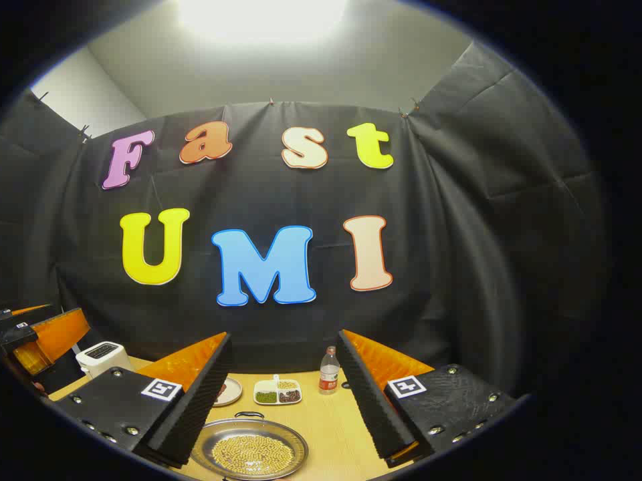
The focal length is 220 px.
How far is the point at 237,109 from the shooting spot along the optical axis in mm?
752

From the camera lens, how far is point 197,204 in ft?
2.150

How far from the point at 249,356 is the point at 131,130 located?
4.332ft

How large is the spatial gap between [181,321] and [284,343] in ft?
1.251

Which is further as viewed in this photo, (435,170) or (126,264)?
(435,170)

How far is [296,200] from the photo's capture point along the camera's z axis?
0.732 m

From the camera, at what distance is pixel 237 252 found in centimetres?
65.5

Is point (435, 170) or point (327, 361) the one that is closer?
point (327, 361)

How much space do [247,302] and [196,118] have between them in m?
0.933

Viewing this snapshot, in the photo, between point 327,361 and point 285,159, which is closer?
point 327,361

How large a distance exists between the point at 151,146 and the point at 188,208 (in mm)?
433

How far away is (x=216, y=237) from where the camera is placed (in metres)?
0.646

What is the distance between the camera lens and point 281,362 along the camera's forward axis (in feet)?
2.125

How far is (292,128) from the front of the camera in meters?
0.785

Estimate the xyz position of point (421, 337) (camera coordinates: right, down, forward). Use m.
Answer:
(0.445, 0.448, 0.744)

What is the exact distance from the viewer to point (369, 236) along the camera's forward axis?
2.508 ft

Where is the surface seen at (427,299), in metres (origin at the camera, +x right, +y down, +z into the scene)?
(0.455, 0.268, 0.784)
